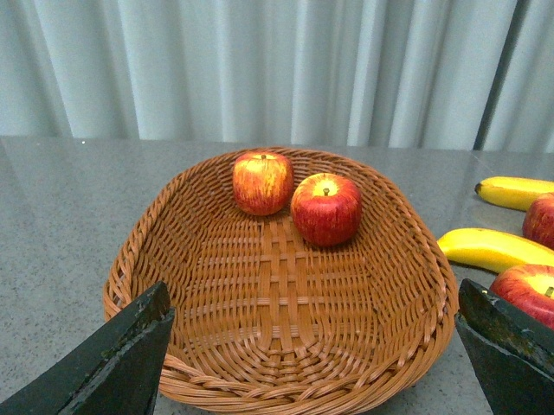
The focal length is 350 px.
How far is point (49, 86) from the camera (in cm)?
69.1
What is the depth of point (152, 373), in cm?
9.1
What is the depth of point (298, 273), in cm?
31.8
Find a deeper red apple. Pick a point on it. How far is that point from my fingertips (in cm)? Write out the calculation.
Where the fingertips would meet: at (306, 285), depth ≈ 10.2 cm
Deeper red apple: at (326, 208), depth ≈ 31.4 cm
Ahead = object depth − fingertip depth = 31.4 − 10.2 = 21.2 cm
Right of the fingertips ≈ 3.7 cm
Down from the fingertips ≈ -2.5 cm
Total distance = √(ahead² + right² + down²) = √(21.2² + 3.7² + (-2.5)²) = 21.7 cm
